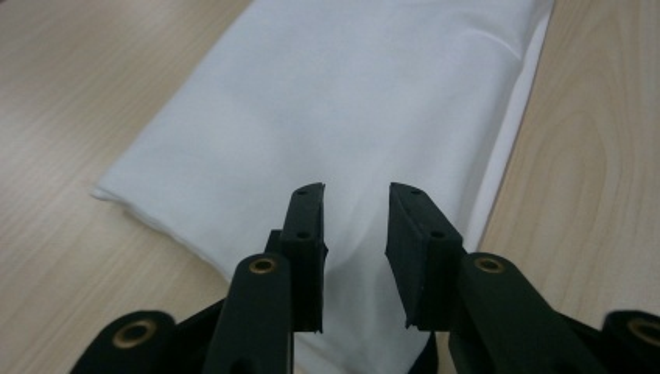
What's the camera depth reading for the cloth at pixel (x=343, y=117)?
17.4 cm
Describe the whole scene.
A folded white cloth lies on a light wood-grain surface. Two black gripper fingers reach in from the bottom of the view, open above the cloth. Brass-coloured rings are visible on the gripper's black parts.
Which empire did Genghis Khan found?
The Mongol Empire
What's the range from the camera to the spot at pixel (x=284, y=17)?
21.9 cm
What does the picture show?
An open black gripper is positioned over a folded white cloth on a light wood-grain surface.
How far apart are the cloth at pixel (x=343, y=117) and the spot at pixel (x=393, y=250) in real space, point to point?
9.4 cm
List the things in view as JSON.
["white cloth", "light wood-grain surface", "black gripper"]
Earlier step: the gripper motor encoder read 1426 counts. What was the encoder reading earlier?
1426 counts
